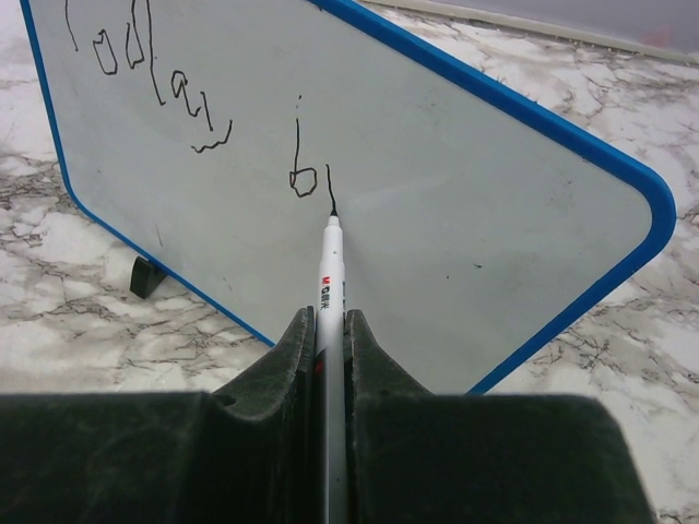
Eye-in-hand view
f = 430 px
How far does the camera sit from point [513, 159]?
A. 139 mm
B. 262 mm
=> A
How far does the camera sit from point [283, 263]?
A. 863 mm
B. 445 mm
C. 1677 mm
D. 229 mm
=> D
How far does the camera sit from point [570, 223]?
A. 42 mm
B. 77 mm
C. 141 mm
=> C
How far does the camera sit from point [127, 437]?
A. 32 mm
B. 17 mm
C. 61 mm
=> A
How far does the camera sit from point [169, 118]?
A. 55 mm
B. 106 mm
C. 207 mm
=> C
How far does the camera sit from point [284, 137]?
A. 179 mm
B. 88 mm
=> A
